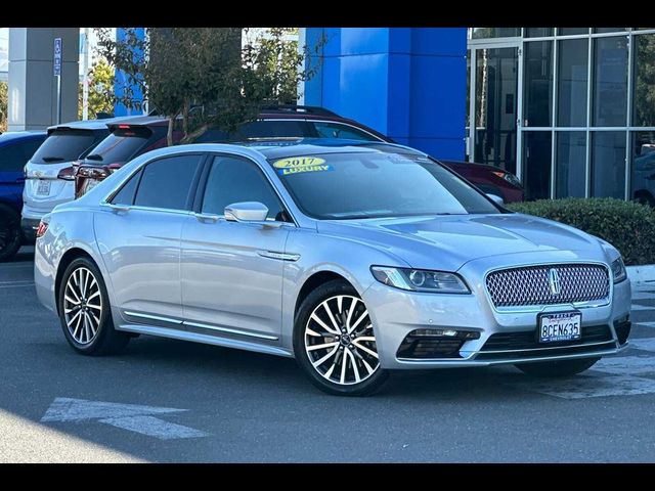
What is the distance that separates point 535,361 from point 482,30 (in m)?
19.3

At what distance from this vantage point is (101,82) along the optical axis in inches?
2062

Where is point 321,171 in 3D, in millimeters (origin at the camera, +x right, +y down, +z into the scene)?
(-38, -501, 9492)

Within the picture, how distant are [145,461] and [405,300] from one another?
2.04 metres

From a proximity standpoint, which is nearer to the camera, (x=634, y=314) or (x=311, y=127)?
(x=634, y=314)

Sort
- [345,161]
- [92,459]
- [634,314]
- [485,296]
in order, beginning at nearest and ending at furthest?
1. [92,459]
2. [485,296]
3. [345,161]
4. [634,314]

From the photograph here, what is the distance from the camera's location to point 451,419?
785 cm

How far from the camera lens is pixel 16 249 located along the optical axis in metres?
18.5

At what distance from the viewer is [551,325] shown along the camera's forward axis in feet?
27.3

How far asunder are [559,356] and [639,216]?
23.9 feet

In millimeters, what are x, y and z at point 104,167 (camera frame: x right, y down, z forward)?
(-2424, -852, 15297)

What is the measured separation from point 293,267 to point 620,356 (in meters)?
2.81

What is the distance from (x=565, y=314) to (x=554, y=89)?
58.5ft

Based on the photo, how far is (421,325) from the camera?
8172 mm

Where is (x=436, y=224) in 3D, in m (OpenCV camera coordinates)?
(0.69, -0.13, 8.91)

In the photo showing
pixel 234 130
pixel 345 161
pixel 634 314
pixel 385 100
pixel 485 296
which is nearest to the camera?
pixel 485 296

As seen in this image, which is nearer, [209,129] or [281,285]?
[281,285]

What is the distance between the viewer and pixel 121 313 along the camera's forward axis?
10141 mm

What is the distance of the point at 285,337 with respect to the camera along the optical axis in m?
8.85

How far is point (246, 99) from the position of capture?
53.5 ft

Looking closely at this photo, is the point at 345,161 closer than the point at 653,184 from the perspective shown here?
Yes

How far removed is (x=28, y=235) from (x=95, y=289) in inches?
263

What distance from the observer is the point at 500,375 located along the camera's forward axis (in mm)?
9391
